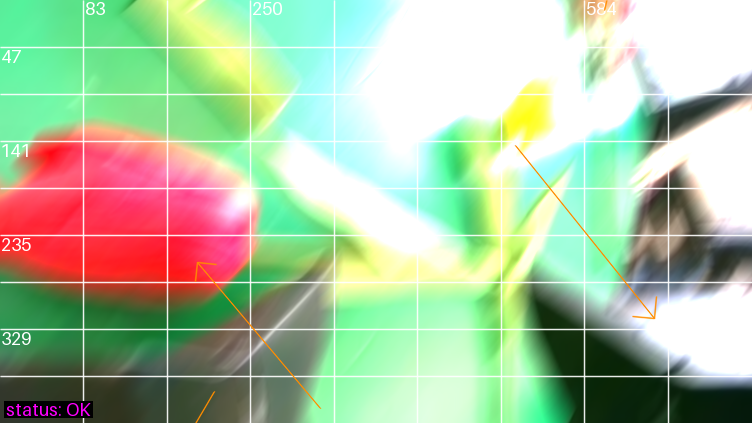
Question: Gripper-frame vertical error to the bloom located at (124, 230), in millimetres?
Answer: up by 27 millimeters

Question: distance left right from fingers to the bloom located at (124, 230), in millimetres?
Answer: left by 61 millimeters

